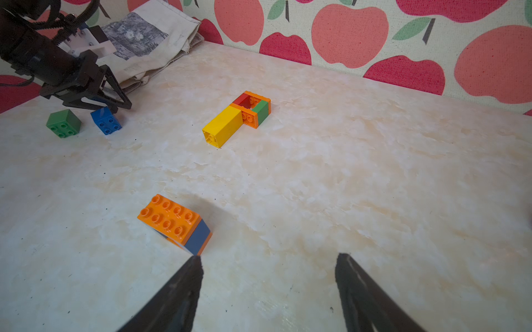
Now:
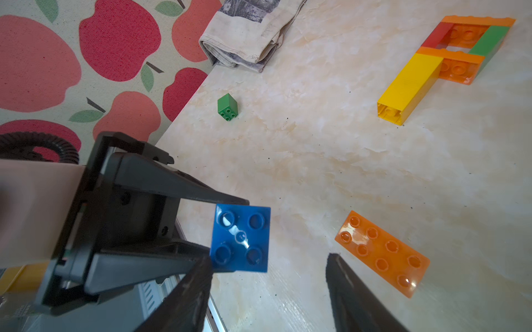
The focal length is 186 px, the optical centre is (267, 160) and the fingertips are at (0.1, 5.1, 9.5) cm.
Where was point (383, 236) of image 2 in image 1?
[175, 206]
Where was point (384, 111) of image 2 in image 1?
[208, 137]
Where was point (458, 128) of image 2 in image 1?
[247, 151]
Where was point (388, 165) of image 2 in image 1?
[206, 173]
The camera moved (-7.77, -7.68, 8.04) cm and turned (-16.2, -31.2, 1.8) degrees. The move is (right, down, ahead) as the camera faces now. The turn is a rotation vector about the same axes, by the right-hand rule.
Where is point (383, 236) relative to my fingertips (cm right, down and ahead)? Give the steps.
In image 1: (175, 206)
Lens distortion: small
Corrected for the turn = (175, 206) rotated by (16.2, 31.2, -1.8) degrees = (285, 150)
Parallax in x = 285 − 383 = -98 px
Pixels from centre = 285 − 267 = 18 px
Depth = (focal length × move right − pixels from centre × move ahead) / parallax = (186 × (-7.77) − 18 × 8.04) / (-98) = (-1445.22 − 144.72) / (-98) = -1589.94 / (-98) = 16.2 cm
Right of the camera ≈ 10.1 cm
Down from the camera ≈ 6.2 cm
From the fingertips = (right, down, depth) − fingertips = (10.1, 6.2, 16.2) − (0.1, 5.1, 9.5) = (10.0, 1.1, 6.7) cm
Would the fingertips close on that exact spot? no
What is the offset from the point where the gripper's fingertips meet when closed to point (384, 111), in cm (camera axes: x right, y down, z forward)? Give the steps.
In image 1: (208, 137)
Lens distortion: small
Corrected for the turn = (208, 137) rotated by (16.2, 31.2, -1.8) degrees = (311, 80)
Parallax in x = 311 − 384 = -73 px
Pixels from centre = 311 − 267 = 44 px
Depth = (focal length × move right − pixels from centre × move ahead) / parallax = (186 × (-7.77) − 44 × 8.04) / (-73) = (-1445.22 − 353.76) / (-73) = -1798.98 / (-73) = 24.6 cm
Right of the camera ≈ 15.4 cm
Down from the camera ≈ -6.1 cm
From the fingertips = (right, down, depth) − fingertips = (15.4, -6.1, 24.6) − (0.1, 5.1, 9.5) = (15.3, -11.2, 15.1) cm
Would the fingertips close on that exact spot? no
